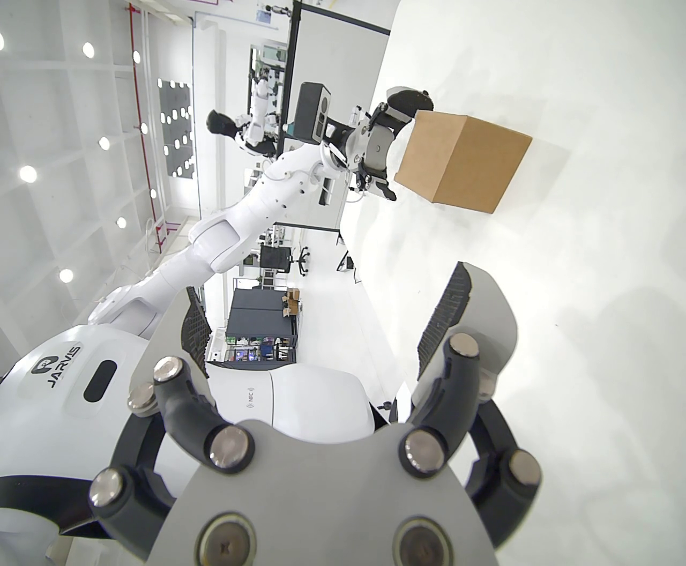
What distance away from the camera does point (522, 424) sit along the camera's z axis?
224 mm

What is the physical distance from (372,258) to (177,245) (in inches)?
265.56

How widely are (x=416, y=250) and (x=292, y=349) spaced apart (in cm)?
550.9

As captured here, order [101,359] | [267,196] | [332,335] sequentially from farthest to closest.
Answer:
[332,335]
[267,196]
[101,359]

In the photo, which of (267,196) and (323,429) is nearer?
(323,429)

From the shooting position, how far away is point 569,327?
0.195 meters

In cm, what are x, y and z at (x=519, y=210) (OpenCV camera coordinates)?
(19.1, -6.3, 24.8)

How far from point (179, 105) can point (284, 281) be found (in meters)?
4.188

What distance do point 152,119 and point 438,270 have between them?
266.11 inches

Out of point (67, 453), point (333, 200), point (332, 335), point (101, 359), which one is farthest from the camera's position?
point (332, 335)

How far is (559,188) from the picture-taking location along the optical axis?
0.688 feet

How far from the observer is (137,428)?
68 mm

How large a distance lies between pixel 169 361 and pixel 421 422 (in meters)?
0.071

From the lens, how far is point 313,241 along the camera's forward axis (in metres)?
4.838

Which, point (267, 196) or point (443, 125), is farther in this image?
point (267, 196)

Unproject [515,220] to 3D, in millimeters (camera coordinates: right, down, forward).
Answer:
(189, -54, 251)

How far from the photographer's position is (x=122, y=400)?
0.368 m

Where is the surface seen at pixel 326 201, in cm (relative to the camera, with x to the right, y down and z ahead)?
(-1.8, -29.5, 106.4)

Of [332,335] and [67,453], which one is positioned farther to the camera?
[332,335]

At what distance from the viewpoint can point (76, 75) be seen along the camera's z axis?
3.423 metres

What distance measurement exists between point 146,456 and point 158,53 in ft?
23.397

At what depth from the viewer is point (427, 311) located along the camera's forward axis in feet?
1.257

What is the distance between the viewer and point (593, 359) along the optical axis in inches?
6.95
